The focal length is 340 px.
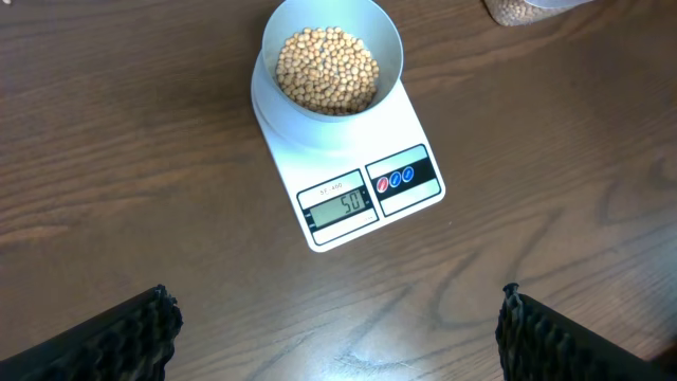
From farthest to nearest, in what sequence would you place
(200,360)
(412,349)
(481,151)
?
(481,151)
(412,349)
(200,360)

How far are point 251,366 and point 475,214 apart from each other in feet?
0.900

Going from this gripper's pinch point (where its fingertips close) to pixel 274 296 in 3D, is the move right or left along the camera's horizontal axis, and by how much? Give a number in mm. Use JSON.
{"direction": "left", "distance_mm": 64}

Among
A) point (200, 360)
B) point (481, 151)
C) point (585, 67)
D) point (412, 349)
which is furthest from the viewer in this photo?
point (585, 67)

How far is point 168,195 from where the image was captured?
1.081 ft

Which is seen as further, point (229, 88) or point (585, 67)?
point (585, 67)

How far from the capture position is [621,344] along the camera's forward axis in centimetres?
37.9

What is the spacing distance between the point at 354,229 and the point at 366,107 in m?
0.117

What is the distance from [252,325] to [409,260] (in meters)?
0.167

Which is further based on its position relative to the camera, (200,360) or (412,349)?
(412,349)

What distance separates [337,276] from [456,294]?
0.127 meters

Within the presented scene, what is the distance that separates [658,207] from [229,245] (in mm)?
500

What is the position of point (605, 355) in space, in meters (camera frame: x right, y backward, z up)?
(0.049, -0.064, -0.031)

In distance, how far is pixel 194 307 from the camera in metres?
0.318

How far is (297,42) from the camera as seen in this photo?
317 millimetres

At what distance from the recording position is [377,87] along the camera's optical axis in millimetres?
328

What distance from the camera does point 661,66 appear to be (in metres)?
0.445

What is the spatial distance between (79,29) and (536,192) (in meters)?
0.514

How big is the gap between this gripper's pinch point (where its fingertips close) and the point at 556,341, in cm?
5.2

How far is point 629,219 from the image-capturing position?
40.4 centimetres

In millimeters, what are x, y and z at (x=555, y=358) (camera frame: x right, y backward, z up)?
(47, -75, -37)

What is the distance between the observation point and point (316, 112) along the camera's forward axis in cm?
30.6

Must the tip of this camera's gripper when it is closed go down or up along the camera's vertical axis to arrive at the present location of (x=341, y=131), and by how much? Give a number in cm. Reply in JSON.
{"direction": "up", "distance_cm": 8.5}

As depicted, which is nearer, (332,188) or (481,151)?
(332,188)

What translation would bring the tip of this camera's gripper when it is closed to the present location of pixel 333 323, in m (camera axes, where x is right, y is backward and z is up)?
(-0.007, -0.240, -0.096)

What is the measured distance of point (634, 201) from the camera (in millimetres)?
408

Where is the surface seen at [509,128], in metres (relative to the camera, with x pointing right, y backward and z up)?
(0.194, -0.397, 0.072)
